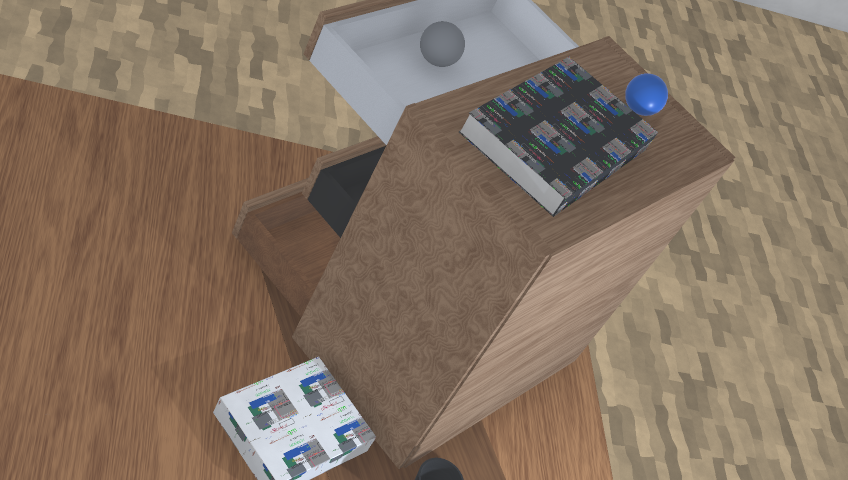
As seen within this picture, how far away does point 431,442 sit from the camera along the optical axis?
1.69m

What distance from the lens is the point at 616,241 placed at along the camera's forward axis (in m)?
1.52

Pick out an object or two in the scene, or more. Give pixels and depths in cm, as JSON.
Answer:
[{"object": "book", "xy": [558, 134], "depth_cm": 146.1}, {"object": "ball", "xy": [646, 94], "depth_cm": 157.3}]

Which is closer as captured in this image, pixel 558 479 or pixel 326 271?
pixel 326 271

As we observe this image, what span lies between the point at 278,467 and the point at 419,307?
0.28m

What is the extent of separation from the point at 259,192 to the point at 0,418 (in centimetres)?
59.1

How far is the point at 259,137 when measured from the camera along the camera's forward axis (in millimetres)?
2027

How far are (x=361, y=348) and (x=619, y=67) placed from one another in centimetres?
53.6

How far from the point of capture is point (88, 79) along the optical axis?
322.5 centimetres

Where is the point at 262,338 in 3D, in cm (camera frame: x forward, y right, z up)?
(175.3, -23.8, -14.5)

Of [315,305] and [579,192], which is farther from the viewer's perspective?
[315,305]

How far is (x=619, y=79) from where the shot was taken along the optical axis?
1653 millimetres

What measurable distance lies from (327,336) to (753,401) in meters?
2.01

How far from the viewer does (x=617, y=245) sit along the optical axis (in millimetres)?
1540

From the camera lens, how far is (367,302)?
1.62 meters

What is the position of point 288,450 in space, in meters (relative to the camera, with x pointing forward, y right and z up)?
(1.595, -0.182, -0.283)

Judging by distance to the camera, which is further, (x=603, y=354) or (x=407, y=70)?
(x=603, y=354)

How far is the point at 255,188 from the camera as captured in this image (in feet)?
6.38
